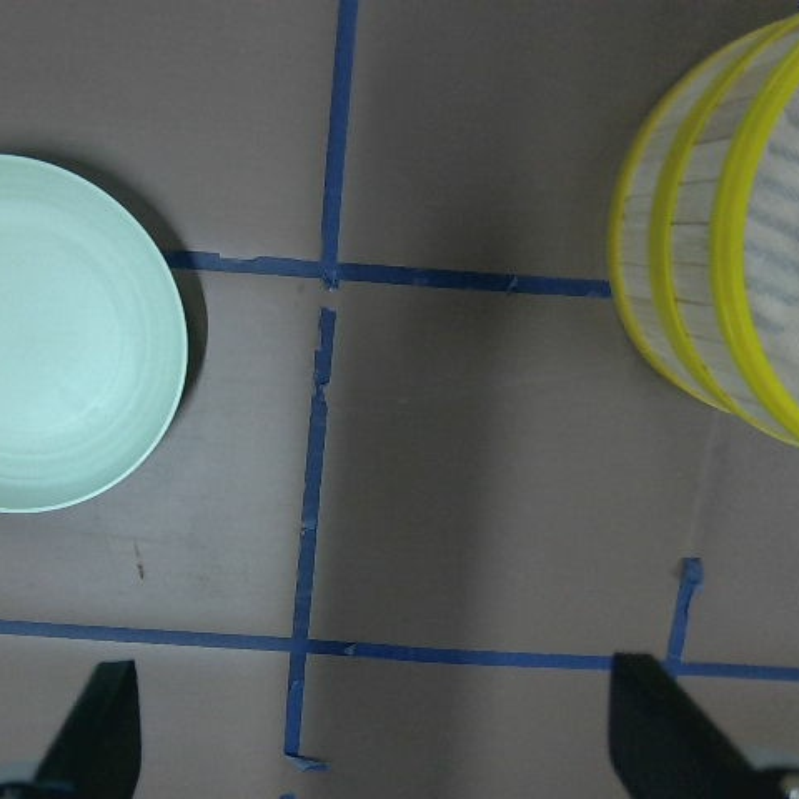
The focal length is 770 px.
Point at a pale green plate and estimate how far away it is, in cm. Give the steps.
Location: (7, 328)
Edges: (4, 157), (4, 510)
Apparent size = 510 - 157 = 353 px
Physical size ≈ 20.0 cm
Distance = focal length * physical size / apparent size = 770 * 20.0 / 353 = 43.6 cm
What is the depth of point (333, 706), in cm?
51.0
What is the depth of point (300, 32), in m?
0.418
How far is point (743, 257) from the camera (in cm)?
32.8
